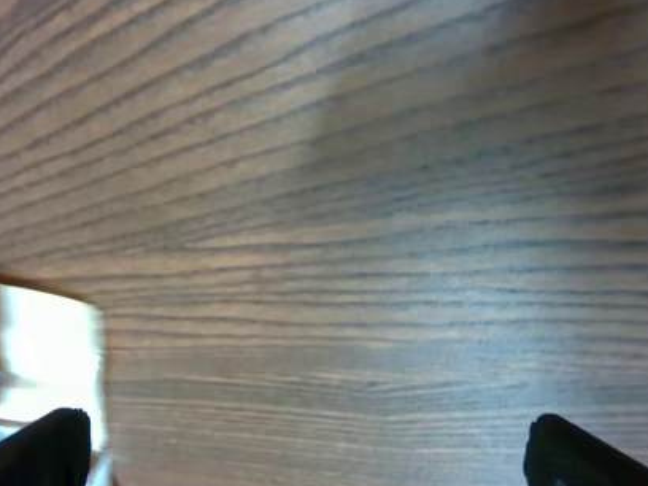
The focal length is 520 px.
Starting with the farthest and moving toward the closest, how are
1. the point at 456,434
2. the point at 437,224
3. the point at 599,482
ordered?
the point at 456,434 > the point at 437,224 > the point at 599,482

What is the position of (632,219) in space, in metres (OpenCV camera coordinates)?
(0.087, -0.006, 0.147)

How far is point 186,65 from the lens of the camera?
16.5cm

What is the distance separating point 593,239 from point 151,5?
0.15 meters

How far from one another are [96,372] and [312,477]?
0.410 ft

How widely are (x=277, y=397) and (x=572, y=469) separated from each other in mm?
167

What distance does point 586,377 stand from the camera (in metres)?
0.18

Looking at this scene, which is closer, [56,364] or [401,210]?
[401,210]

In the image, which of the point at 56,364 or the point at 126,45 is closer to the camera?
the point at 126,45

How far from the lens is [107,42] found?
0.556ft

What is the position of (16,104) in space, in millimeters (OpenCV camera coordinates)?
(-118, -53, 194)

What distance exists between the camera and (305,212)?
179 millimetres

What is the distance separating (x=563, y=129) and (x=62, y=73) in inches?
6.51

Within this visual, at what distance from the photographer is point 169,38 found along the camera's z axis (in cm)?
16.2

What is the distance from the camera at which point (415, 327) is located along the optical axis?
0.19m

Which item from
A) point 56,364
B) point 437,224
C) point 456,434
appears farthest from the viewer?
point 56,364

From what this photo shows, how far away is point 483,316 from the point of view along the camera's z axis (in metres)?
0.18

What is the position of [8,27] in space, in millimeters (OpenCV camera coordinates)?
(-111, -76, 178)

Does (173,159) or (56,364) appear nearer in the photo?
(173,159)

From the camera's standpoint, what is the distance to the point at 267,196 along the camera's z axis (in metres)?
0.18

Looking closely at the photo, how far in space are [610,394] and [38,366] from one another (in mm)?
279

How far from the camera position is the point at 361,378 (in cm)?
21.0

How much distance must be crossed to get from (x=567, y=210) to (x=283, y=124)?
0.294ft
